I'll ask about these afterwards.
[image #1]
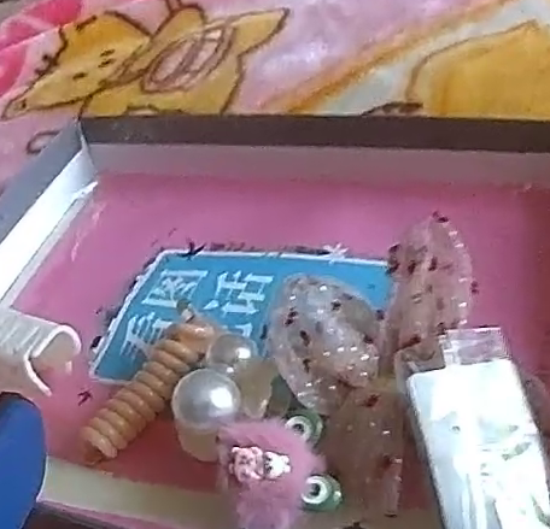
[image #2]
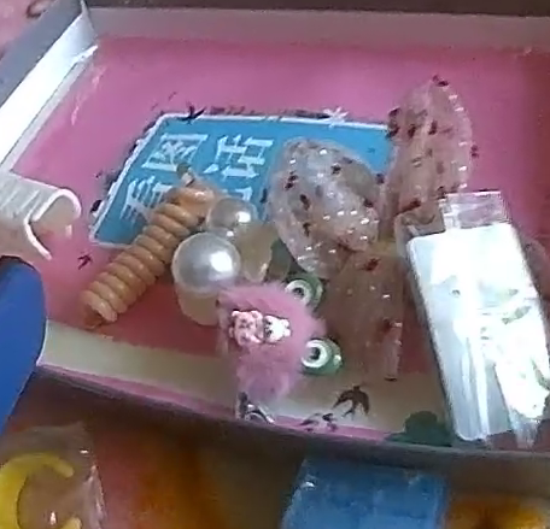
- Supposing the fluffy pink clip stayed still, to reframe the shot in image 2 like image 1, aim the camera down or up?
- up
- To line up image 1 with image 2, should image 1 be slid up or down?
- up
